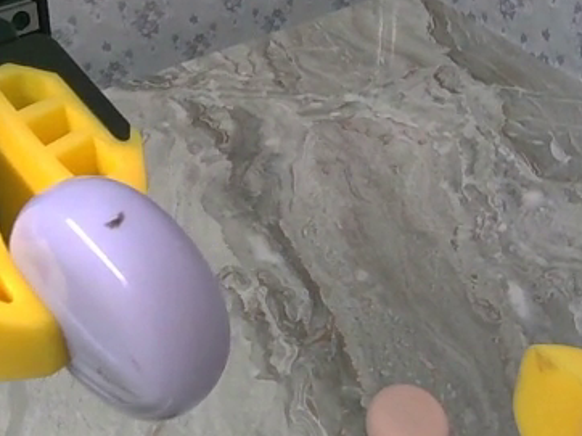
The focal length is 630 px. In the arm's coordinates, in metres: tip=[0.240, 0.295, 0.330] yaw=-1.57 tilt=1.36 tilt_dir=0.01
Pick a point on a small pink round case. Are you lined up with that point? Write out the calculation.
Small pink round case: pixel (409, 423)
Going straight down, the gripper lands: below the image
Error right in the image ≈ 0.083 m
Error up in the image ≈ 0.144 m
Image right, in the arm's axes = (cos(yaw), sin(yaw)) = (cos(-1.57), sin(-1.57)) = (0.001, -1.000)
Image up, in the arm's axes = (-sin(yaw), cos(yaw)) = (1.000, 0.001)
Move = error right × image right + error up × image up = 0.083 × (0.001, -1.000) + 0.144 × (1.000, 0.001) = (0.144, -0.083) m
Goal = tip + move = (0.240, 0.295) + (0.144, -0.083) = (0.384, 0.212) m
Distance to move = √(0.144² + (-0.083)²) = 0.166 m
Lined up (within 0.02 m)? 0.166 ≥ 0.02, so no
